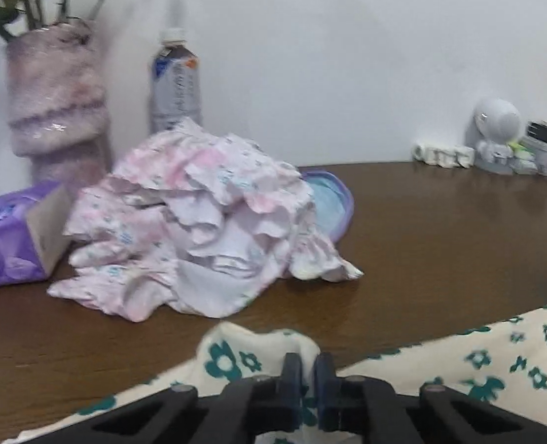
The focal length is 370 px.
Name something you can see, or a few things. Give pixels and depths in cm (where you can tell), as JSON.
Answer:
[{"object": "clear plastic water bottle", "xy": [176, 82]}, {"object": "crumpled pink-and-white ruffled garment", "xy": [199, 225], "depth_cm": 28.9}]

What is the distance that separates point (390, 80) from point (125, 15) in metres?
0.411

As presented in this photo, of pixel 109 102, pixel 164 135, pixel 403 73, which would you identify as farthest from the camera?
pixel 403 73

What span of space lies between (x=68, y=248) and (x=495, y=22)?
0.752 meters

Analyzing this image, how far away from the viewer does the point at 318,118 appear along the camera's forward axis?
54.8cm

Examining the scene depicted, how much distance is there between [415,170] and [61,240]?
497mm

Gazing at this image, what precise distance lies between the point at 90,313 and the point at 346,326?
0.193 m

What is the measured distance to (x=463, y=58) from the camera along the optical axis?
53.9 centimetres

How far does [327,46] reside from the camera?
500 mm

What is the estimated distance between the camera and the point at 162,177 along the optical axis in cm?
30.3

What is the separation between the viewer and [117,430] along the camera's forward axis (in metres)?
0.074

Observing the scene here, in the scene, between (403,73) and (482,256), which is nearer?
(482,256)

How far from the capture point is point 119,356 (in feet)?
0.702

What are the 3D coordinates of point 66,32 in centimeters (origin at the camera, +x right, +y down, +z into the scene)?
(-23.1, -21.8, 32.0)

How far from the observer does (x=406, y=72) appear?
53.7 centimetres

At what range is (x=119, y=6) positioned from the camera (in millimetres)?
413

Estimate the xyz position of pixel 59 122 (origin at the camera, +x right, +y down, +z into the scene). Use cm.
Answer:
(-24.3, -12.0, 35.6)

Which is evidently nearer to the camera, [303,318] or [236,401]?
[236,401]
